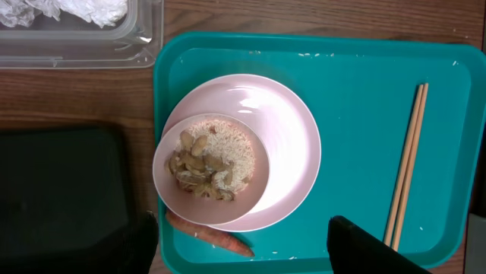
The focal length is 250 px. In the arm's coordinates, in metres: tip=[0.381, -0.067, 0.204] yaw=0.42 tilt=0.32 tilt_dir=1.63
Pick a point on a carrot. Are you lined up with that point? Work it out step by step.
Carrot: at (216, 237)
Where the gripper would land: (224, 141)
Gap right in the image ≈ -0.009 m
Gap up in the image ≈ -0.118 m
Image right, in the arm's axes = (cos(yaw), sin(yaw)) = (cos(0.42), sin(0.42)) = (0.913, 0.408)
Image up, in the arm's axes = (-sin(yaw), cos(yaw)) = (-0.408, 0.913)
Move = gap right × image right + gap up × image up = -0.009 × (0.913, 0.408) + (-0.118) × (-0.408, 0.913) = (0.040, -0.111) m
Target = tip + move = (0.381, -0.067) + (0.040, -0.111) = (0.421, -0.178) m
Distance to move = √(0.040² + (-0.111)²) = 0.118 m
Lined up (within 0.02 m)? 0.118 ≥ 0.02, so no
